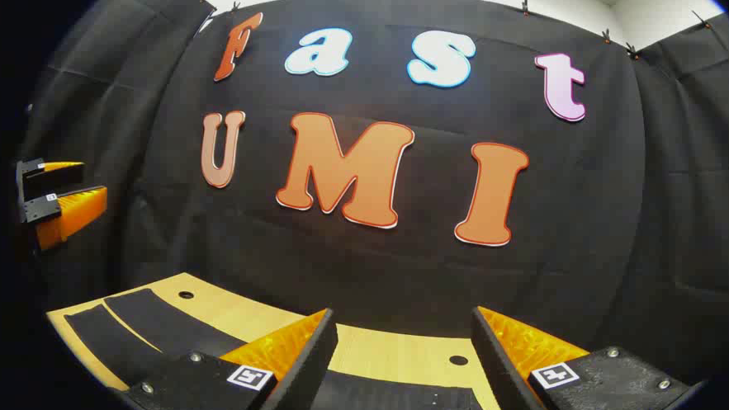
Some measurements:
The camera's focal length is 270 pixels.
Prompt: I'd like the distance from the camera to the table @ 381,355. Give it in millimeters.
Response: Approx. 594 mm

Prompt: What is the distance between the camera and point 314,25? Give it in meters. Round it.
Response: Approx. 0.72 m

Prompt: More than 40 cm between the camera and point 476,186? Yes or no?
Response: Yes

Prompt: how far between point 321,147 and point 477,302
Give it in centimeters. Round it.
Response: Approx. 68 cm

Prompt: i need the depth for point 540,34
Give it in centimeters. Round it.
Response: Approx. 57 cm

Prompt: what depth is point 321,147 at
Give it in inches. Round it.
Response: Approx. 28 in

